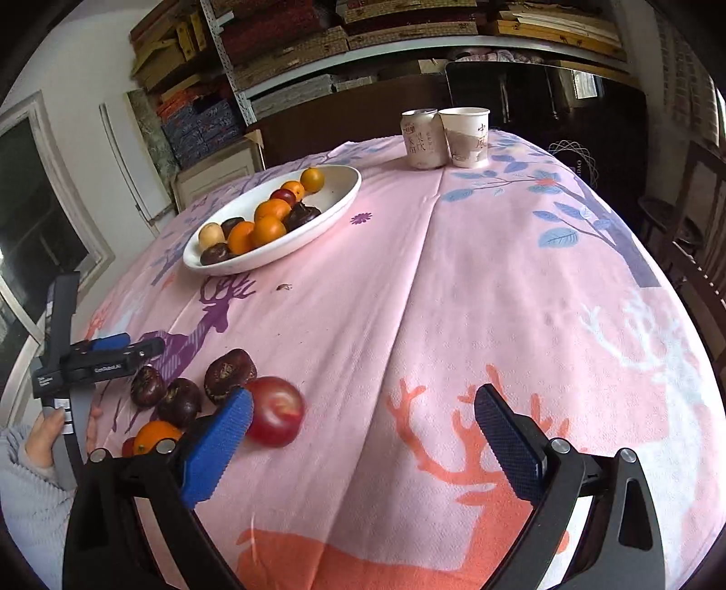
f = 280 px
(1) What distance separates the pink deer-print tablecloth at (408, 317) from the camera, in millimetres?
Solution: It's about 189 mm away.
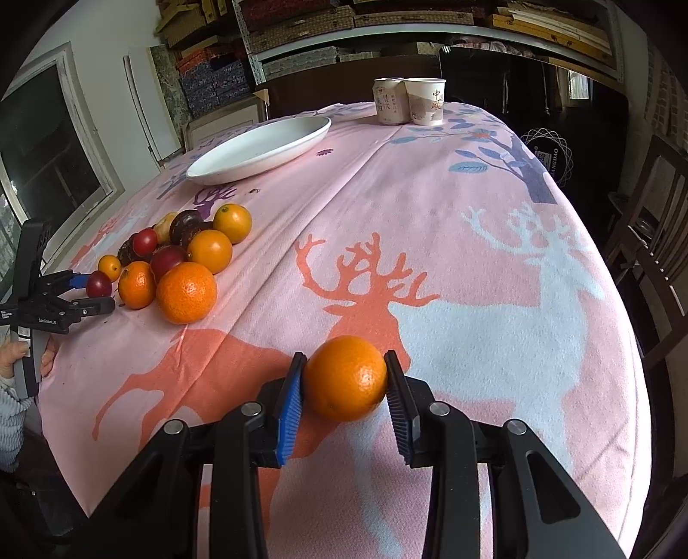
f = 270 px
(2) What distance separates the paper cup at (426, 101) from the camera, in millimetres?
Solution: It's about 334 mm away.
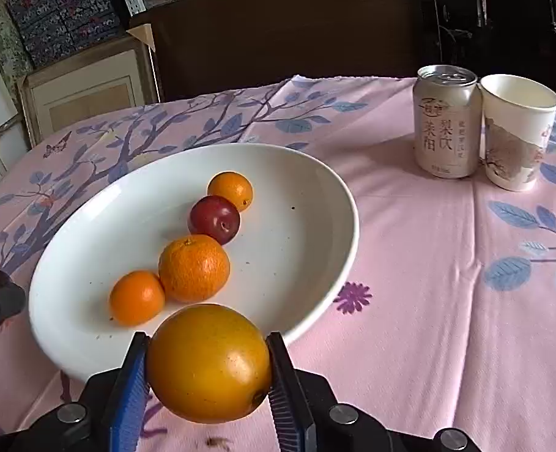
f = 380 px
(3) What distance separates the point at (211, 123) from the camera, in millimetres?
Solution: It's about 479 mm away.
